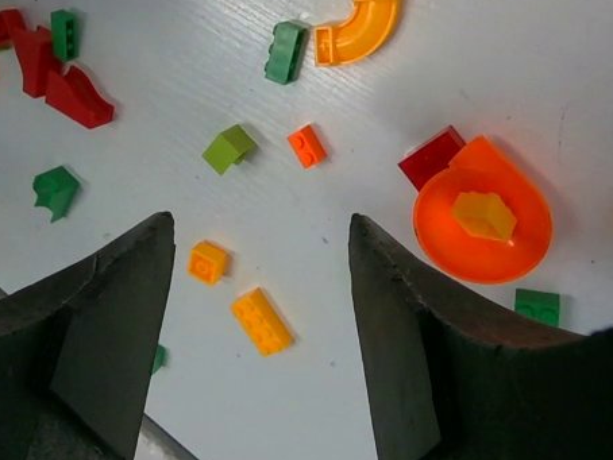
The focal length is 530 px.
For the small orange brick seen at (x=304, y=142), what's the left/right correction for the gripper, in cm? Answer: Roughly 1.6 centimetres right for the small orange brick seen at (x=304, y=142).
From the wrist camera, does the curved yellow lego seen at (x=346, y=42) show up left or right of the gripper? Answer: Hmm, right.
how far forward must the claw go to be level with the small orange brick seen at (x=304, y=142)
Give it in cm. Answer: About 6.8 centimetres.
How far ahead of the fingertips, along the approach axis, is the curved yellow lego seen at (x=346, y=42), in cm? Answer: The curved yellow lego seen at (x=346, y=42): 8.3 centimetres.
